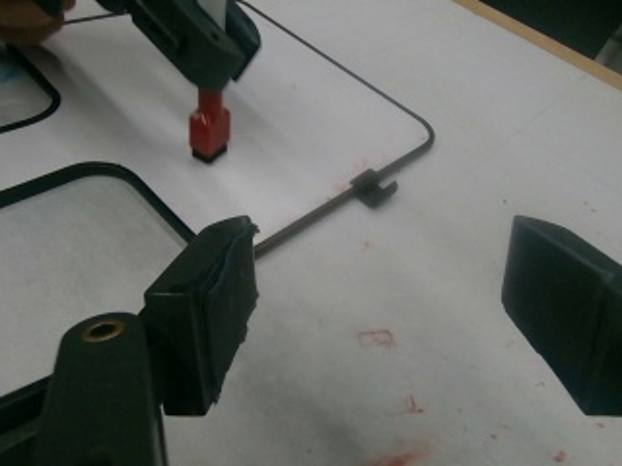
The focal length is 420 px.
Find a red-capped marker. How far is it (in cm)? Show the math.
Pixel: (212, 115)
Edges: (191, 126), (230, 126)
Size in pixels = 230 − 191 = 39 px
Physical size ≈ 1.7 cm
Depth = focal length × physical size ÷ size in pixels = 420 × 1.7 ÷ 39 = 18.3 cm
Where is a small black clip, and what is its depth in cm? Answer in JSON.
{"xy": [372, 195], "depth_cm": 21.2}
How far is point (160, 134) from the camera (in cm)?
20.7
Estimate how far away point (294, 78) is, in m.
0.27
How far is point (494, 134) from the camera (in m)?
0.28
